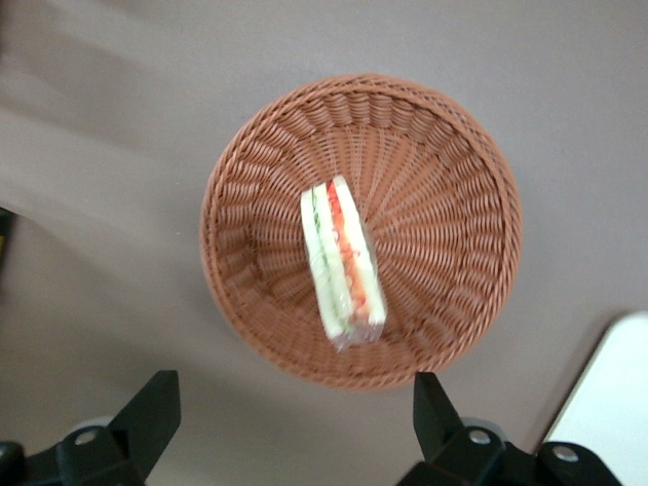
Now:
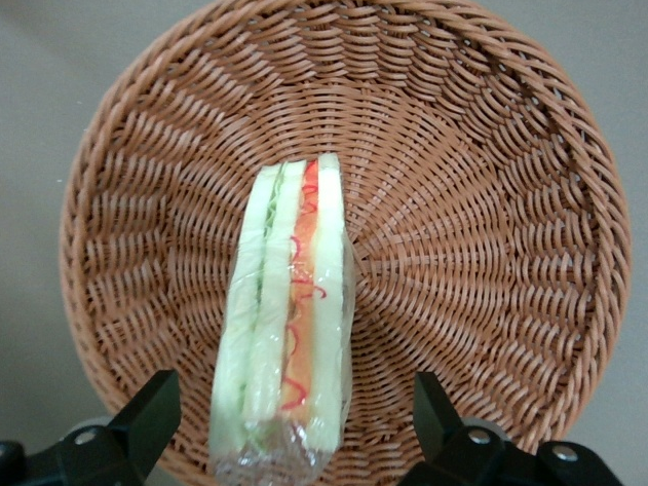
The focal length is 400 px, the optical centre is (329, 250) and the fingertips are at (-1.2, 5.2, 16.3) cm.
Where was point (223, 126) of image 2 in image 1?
[270, 174]
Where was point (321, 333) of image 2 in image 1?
[363, 272]
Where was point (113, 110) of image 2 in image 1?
[216, 187]
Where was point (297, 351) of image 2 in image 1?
[354, 283]
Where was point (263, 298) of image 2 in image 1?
[329, 264]
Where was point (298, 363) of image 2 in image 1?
[356, 288]
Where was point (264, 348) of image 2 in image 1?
[338, 286]
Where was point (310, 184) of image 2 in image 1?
[332, 196]
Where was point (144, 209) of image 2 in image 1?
[239, 235]
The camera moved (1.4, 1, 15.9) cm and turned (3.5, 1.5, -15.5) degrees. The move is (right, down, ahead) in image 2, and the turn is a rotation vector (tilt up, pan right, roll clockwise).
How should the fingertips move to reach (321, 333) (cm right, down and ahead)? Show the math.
In image 1: (363, 272)
Lens distortion: small, but the shift is too small to rely on once the turn is undone
Estimated depth: about 15.5 cm
Right of the camera = (x - centre x) * depth / focal length = (321 - 329) * 15.5 / 400 = -0.3 cm
Down from the camera = (y - centre y) * depth / focal length = (333 - 250) * 15.5 / 400 = 3.2 cm
From the fingertips = (right, down, depth) - fingertips = (-0.3, 3.2, 15.5) - (-1.2, 5.2, 16.3) = (0.9, -2.0, -0.8) cm
Would closing now pinch that exact spot? no
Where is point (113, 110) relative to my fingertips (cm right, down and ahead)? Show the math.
In image 1: (216, 187)
Lens distortion: small
Without the rotation = (216, 187) rotated by (-3.5, -1.5, 15.5) degrees = (224, 182)
Parallax in x = 224 - 113 = 111 px
Pixels from centre = 224 - 329 = -105 px
Depth = (focal length * move right - pixels from centre * move ahead) / parallax = (400 * 1.4 - (-105) * 15.9) / 111 = (560 - (-1669.5)) / 111 = 2229.5 / 111 = 20.1 cm
Right of the camera: about -11.0 cm
Down from the camera: about -7.1 cm
From the fingertips = (right, down, depth) - fingertips = (-11.0, -7.1, 20.1) - (-1.2, 5.2, 16.3) = (-9.8, -12.3, 3.8) cm
Would closing now pinch that exact spot? no
